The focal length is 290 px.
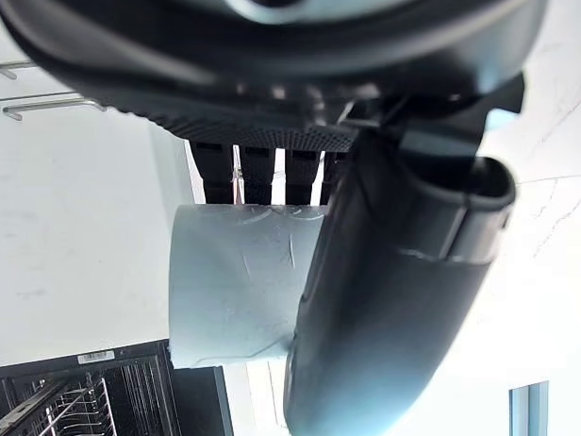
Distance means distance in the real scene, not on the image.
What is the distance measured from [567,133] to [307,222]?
31.24 inches

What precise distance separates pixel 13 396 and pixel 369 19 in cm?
75.9

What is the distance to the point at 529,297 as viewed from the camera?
2.077 feet

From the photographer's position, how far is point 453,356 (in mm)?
649

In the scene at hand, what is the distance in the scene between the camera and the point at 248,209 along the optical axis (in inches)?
4.51

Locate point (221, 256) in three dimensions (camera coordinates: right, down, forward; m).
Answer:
(-0.025, 0.014, 0.103)

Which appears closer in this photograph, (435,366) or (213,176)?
(435,366)

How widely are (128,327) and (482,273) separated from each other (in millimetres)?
579

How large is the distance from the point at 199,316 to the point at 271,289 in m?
0.03

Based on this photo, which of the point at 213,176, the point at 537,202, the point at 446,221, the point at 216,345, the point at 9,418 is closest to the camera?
the point at 446,221

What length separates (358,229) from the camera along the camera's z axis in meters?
0.06

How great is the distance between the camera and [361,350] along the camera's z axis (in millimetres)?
64

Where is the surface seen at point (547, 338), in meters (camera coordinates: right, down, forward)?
(0.623, 0.292, 0.646)

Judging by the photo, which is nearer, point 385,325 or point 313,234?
point 385,325

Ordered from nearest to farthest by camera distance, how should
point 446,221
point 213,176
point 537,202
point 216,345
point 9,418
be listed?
point 446,221 < point 216,345 < point 213,176 < point 9,418 < point 537,202

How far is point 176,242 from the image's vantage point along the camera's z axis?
0.340ft

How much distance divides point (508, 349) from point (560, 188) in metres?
0.39

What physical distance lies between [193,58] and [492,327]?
2.680 ft

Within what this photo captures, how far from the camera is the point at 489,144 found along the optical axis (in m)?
0.60

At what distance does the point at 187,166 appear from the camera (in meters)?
0.48

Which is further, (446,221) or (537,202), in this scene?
(537,202)

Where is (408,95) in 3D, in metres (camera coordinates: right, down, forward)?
(0.022, -0.023, 0.053)

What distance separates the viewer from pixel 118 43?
53mm
